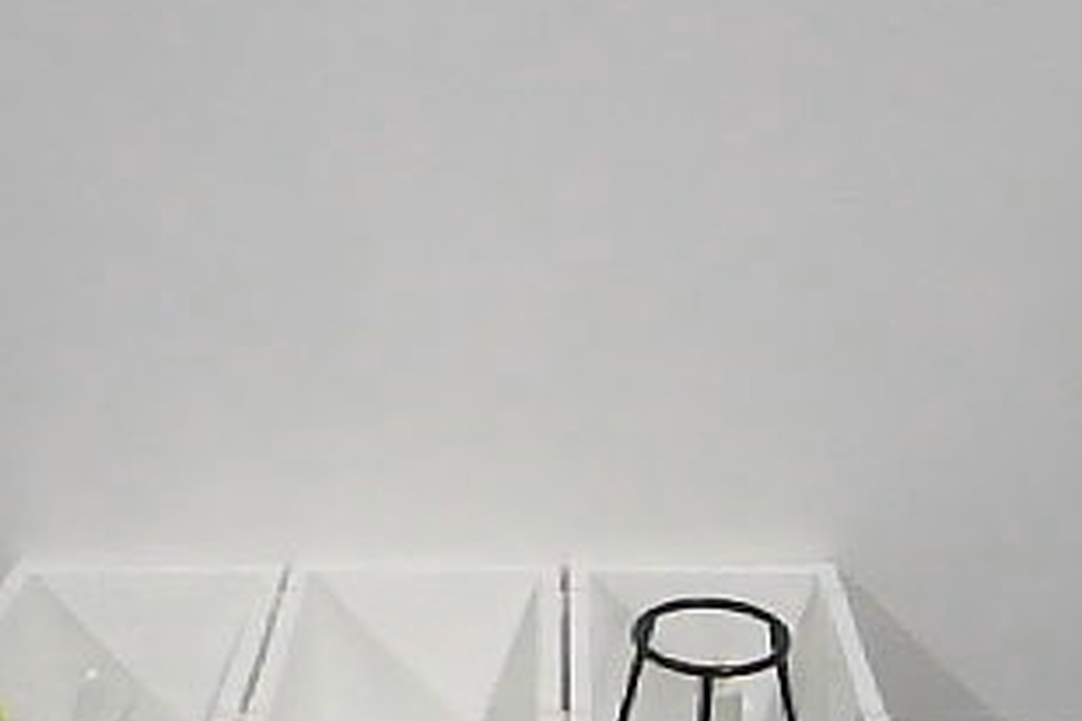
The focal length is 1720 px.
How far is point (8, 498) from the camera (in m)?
0.97
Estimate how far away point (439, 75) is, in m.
0.88
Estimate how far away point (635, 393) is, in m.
0.95
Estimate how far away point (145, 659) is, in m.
0.99
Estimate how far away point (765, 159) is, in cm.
89.7
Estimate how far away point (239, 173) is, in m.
0.90
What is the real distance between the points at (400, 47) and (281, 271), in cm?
13.3
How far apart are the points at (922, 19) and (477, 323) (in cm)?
27.7
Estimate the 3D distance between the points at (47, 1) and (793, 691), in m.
0.55
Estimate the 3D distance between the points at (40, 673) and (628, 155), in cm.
44.1
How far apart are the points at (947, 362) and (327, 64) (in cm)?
36.5
